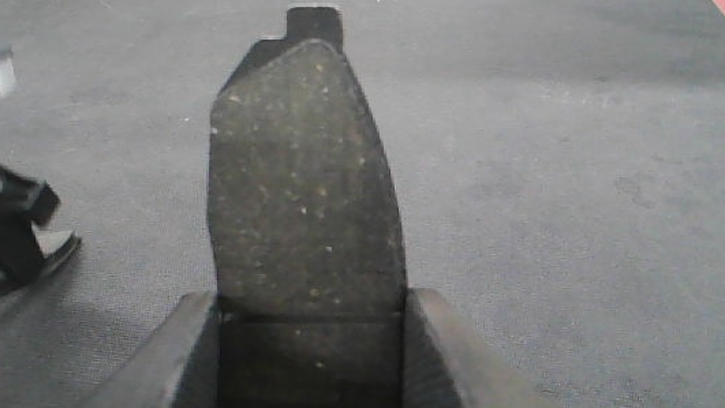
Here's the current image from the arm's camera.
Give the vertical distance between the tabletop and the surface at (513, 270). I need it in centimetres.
0.0 centimeters.
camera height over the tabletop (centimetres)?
33.4 centimeters.
